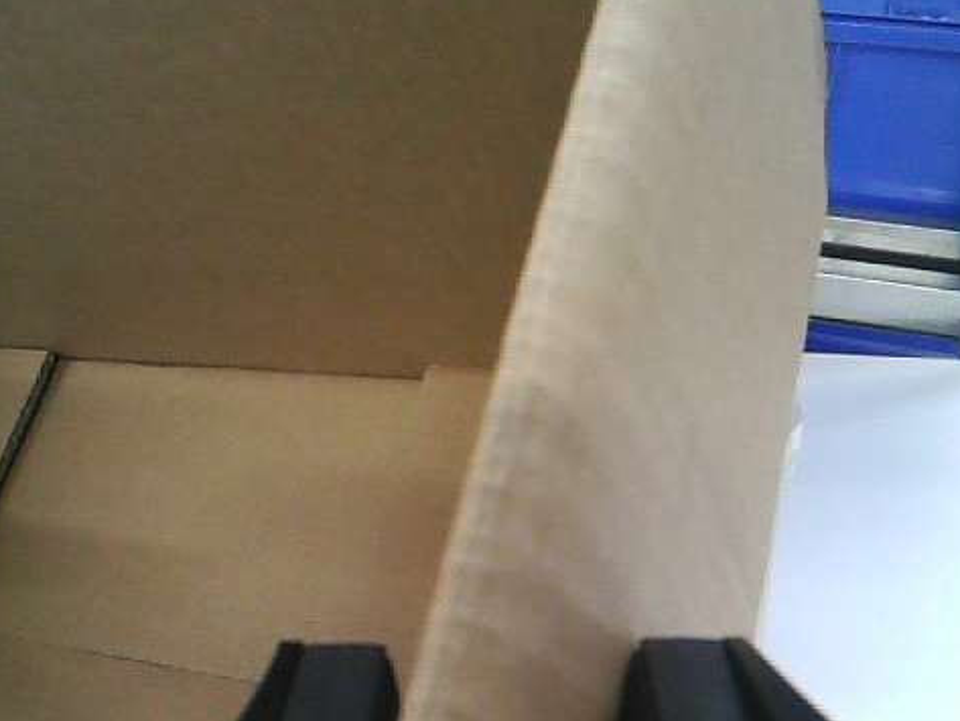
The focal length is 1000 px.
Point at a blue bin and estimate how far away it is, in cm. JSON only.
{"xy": [916, 90], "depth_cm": 75.1}
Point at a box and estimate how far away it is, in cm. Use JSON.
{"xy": [374, 303], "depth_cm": 33.6}
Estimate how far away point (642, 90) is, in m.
0.104
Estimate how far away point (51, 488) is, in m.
0.407
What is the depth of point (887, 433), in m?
0.723
